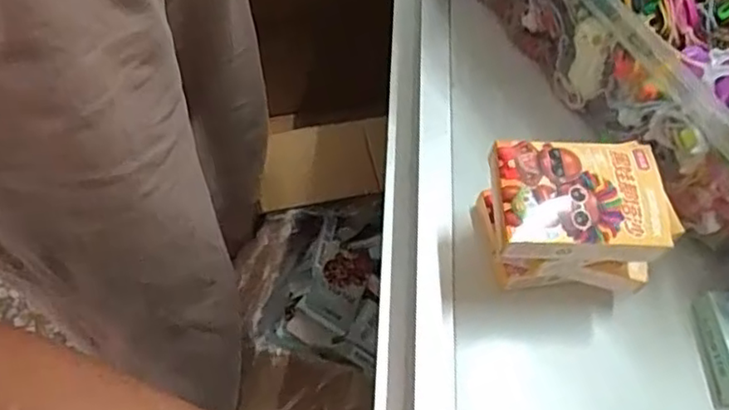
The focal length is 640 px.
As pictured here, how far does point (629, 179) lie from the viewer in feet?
1.175

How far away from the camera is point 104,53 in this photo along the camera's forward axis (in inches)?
15.55

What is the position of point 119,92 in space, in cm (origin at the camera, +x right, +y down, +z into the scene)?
(-15.8, -7.2, 41.5)

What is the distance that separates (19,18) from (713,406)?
45.7 centimetres

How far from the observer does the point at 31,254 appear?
19.75 inches

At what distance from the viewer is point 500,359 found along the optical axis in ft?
1.358

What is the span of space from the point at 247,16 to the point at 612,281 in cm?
40.3

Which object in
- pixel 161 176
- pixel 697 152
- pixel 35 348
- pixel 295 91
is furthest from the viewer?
pixel 295 91

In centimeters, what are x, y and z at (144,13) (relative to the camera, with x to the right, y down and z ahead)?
(-14.0, -12.2, 41.0)

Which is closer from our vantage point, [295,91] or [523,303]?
[523,303]

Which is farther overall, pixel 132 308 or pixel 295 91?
pixel 295 91

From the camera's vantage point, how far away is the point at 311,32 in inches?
43.31

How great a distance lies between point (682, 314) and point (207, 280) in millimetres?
394

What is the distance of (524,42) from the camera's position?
1.701 ft

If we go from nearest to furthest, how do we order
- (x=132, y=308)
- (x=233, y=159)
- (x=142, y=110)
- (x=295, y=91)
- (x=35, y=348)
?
1. (x=35, y=348)
2. (x=142, y=110)
3. (x=132, y=308)
4. (x=233, y=159)
5. (x=295, y=91)

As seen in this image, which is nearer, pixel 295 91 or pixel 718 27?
pixel 718 27

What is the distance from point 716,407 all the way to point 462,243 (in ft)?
0.594

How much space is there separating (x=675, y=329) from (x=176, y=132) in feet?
1.212

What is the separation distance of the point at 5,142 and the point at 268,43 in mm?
729

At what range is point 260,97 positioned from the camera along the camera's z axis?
70.7cm

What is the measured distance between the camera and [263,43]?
109.1cm

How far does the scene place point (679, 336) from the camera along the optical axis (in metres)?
0.408

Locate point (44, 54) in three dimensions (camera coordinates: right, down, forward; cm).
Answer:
(-18.1, -8.5, 36.4)
